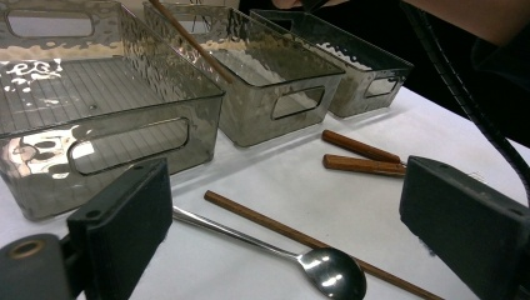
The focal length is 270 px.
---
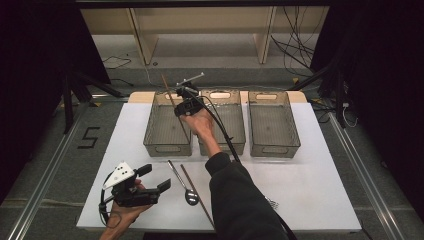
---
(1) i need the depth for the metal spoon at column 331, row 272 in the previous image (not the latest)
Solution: 20 cm
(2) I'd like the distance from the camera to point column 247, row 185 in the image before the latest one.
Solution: 26 cm
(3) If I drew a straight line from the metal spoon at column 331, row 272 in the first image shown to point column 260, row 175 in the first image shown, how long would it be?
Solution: 11 cm
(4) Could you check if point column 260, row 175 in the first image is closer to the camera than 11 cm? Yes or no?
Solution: no
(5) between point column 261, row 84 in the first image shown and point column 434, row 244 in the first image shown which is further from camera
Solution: point column 261, row 84 in the first image shown
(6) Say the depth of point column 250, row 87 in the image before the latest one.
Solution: 25 cm
